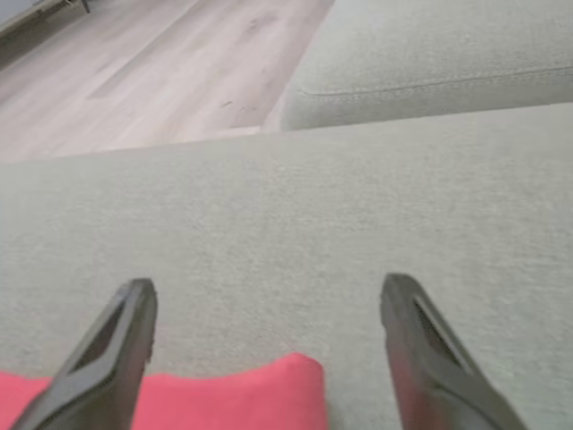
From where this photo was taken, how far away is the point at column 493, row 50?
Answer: 519 mm
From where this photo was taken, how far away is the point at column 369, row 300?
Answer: 237 mm
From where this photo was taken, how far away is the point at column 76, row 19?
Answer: 2908 mm
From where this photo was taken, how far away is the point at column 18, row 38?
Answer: 2947 mm
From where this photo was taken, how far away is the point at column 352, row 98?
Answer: 551 mm
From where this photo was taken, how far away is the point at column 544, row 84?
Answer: 494 mm
